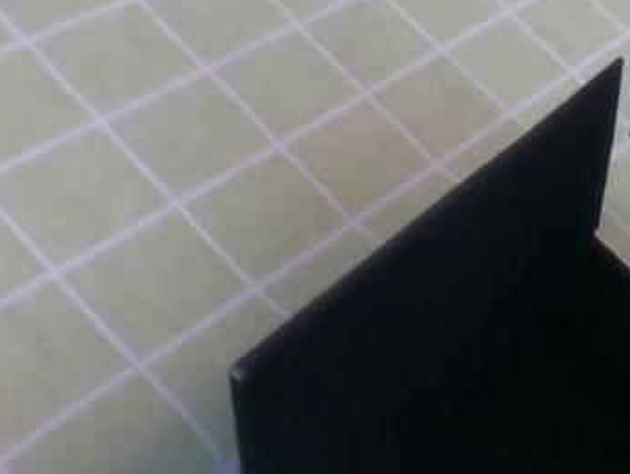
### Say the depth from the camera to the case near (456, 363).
33.0 cm

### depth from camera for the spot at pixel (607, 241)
41.4 cm

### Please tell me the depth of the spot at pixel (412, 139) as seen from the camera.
41.4 cm

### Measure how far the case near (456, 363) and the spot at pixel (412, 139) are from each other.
11.3 cm

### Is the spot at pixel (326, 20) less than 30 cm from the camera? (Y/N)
N

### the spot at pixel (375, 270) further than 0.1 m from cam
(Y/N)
Y

